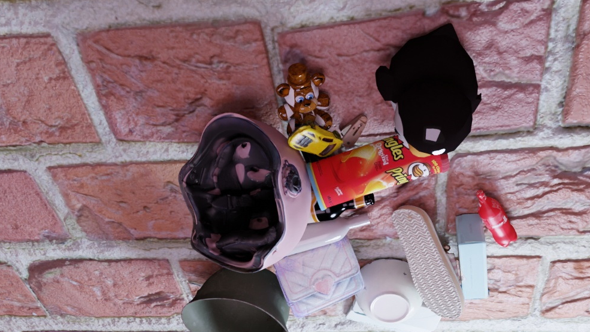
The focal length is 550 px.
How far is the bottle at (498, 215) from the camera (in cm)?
100.4
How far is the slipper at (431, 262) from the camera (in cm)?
106.7
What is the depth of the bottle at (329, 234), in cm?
105.1
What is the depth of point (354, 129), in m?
0.894
